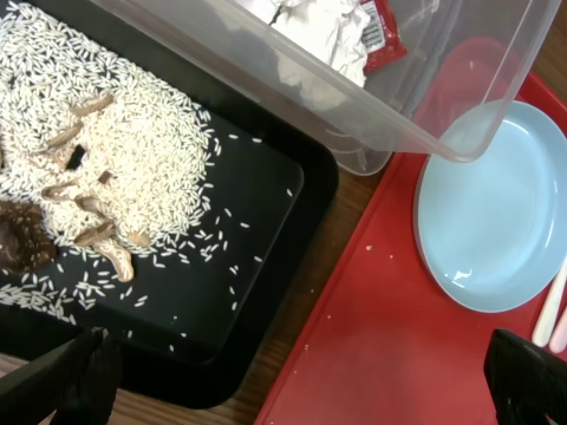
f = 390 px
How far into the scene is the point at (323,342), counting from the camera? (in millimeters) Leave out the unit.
305
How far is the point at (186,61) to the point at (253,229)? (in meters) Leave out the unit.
0.119
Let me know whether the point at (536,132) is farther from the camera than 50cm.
no
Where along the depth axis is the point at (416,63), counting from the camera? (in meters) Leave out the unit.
0.301
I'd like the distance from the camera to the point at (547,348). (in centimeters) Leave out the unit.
37.7
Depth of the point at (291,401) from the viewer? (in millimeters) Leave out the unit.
301
